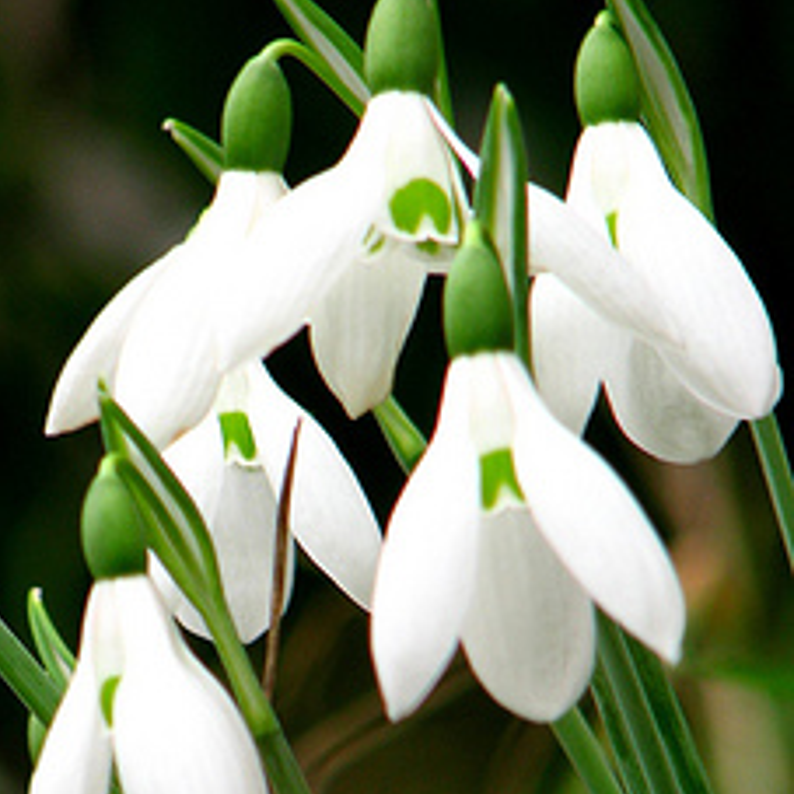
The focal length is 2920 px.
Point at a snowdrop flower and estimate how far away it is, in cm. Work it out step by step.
Position in the image: (508, 533)
Edge pixels: (473, 232), (533, 718)
Span in pixels = √((533 − 473)² + (718 − 232)²) = 490 px
Actual span ≈ 3.2 cm
Distance = focal length × actual span ÷ span in pixels = 2920 × 3.2 ÷ 490 = 19.1 cm
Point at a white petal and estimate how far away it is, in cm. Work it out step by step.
Position in the image: (428, 557)
Edge pixels: (397, 718), (466, 358)
Span in pixels = √((466 − 397)² + (718 − 358)²) = 367 px
Actual span ≈ 2.4 cm
Distance = focal length × actual span ÷ span in pixels = 2920 × 2.4 ÷ 367 = 19.1 cm
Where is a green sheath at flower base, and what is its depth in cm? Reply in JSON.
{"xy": [477, 299], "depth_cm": 19.1}
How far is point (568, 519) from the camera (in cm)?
18.5
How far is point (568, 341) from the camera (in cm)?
23.0
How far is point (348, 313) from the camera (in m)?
0.218
